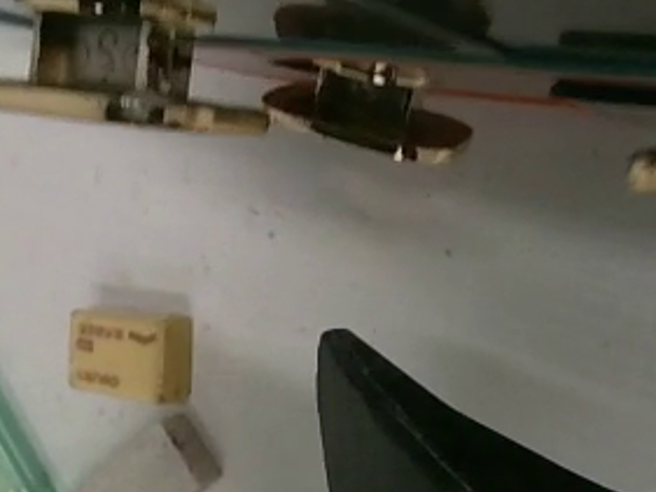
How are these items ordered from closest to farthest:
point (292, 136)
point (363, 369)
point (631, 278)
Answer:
1. point (363, 369)
2. point (631, 278)
3. point (292, 136)

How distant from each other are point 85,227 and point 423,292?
10.2cm

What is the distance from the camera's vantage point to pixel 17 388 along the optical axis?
273 millimetres

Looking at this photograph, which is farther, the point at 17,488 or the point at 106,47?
the point at 17,488

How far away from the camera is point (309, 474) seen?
0.228 metres

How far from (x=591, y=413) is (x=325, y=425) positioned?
76 mm

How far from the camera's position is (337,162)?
0.726 feet

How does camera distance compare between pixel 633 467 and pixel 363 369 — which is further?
pixel 633 467

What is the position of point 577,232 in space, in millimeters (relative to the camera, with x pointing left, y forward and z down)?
(-50, 198, -3)

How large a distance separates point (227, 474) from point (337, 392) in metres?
0.115

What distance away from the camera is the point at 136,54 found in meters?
0.101

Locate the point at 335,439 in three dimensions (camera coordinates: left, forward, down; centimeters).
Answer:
(-0.1, 13.6, 2.8)

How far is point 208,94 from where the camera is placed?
0.775 feet

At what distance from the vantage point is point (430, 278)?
8.34 inches

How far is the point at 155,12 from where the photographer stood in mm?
98

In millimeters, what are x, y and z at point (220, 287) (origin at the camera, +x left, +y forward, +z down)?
(28, 238, 11)

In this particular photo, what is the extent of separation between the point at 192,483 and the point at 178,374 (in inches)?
1.10

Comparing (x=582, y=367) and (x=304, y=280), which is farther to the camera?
(x=304, y=280)

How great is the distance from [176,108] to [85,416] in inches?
7.10

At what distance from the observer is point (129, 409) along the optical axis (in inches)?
9.94

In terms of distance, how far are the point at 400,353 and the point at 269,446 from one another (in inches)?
1.71

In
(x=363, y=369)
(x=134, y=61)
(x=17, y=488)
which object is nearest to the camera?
(x=134, y=61)

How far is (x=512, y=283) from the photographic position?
0.669 ft
